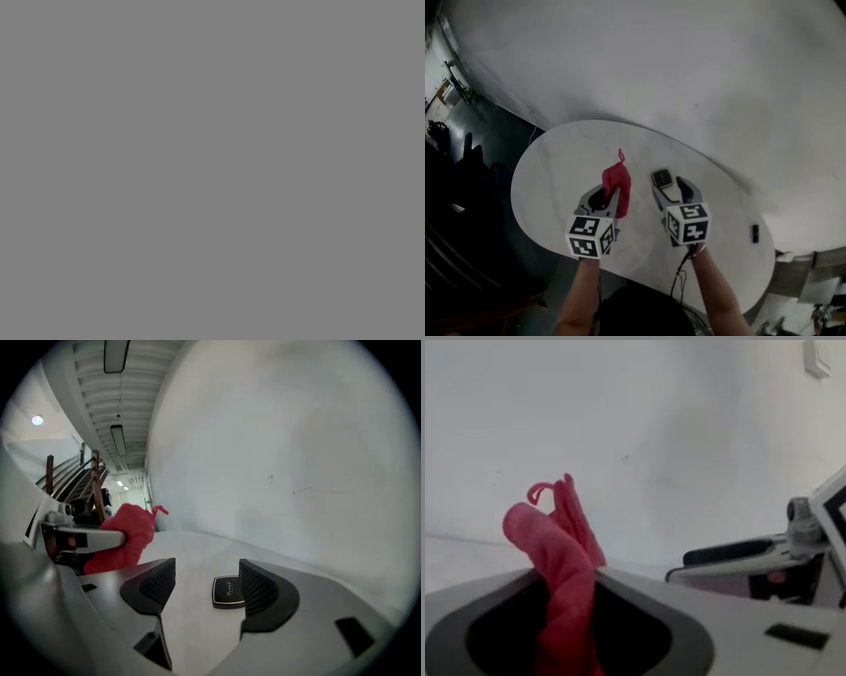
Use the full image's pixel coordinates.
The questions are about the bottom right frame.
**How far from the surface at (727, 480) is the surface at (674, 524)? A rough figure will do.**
about 15 cm

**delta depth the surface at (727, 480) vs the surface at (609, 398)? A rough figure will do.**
about 12 cm

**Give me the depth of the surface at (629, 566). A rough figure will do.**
about 47 cm

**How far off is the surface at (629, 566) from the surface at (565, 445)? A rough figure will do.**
about 28 cm

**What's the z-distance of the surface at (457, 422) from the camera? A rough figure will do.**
about 29 cm

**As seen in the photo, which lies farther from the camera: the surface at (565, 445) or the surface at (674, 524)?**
the surface at (674, 524)

